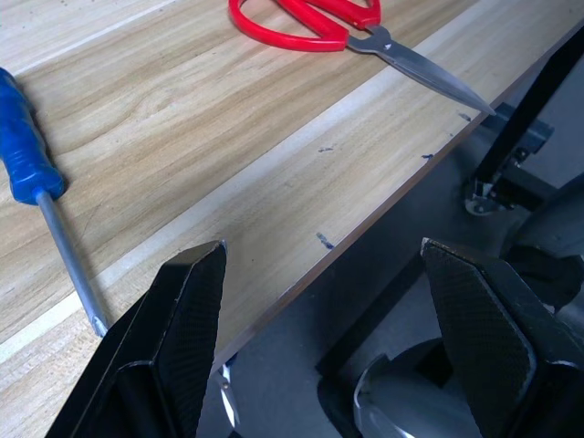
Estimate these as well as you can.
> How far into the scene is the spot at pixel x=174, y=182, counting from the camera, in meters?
I'd estimate 0.167 m.
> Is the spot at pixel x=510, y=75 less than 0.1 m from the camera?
No
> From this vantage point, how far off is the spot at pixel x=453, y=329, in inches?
Its depth is about 3.4 in.
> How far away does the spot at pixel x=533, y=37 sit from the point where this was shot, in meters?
Looks like 0.235 m.
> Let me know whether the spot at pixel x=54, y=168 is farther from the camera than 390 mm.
No
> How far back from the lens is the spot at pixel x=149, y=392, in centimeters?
Roughly 6.1 cm.
